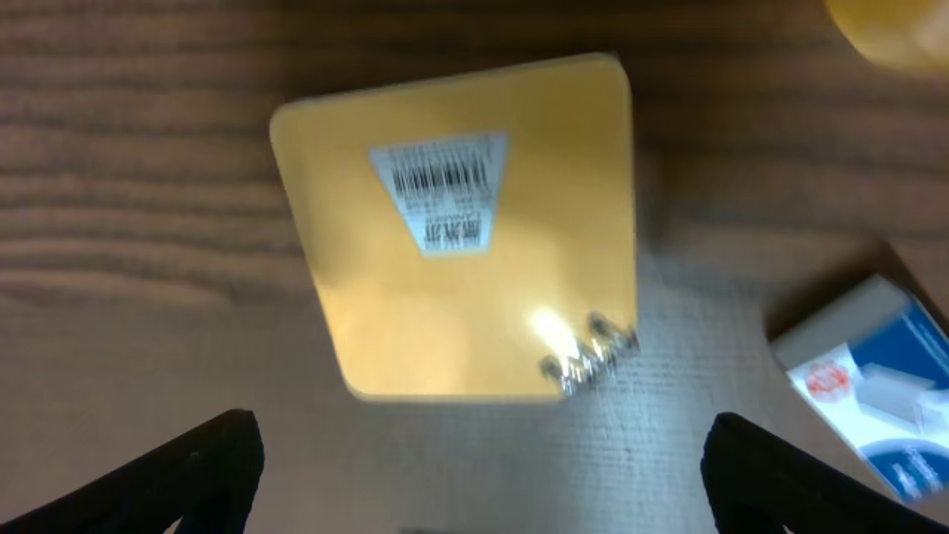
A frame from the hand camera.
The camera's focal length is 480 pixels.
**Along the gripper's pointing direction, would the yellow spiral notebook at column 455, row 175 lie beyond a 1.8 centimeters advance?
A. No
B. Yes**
B

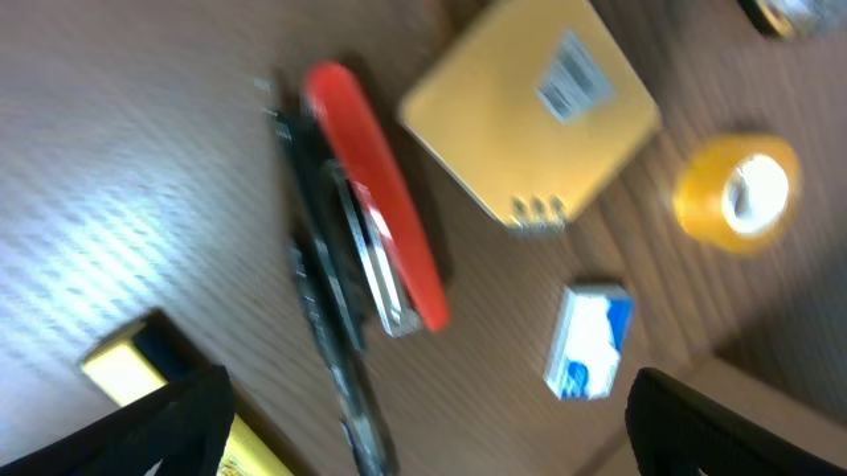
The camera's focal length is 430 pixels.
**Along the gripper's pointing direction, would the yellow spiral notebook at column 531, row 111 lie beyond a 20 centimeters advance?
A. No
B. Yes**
A

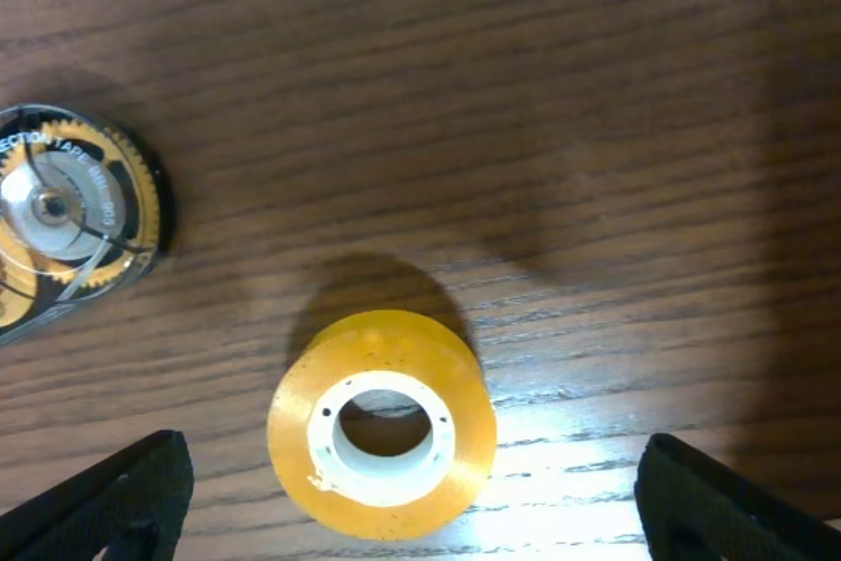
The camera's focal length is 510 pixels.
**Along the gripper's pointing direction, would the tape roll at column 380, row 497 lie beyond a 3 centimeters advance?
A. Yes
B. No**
B

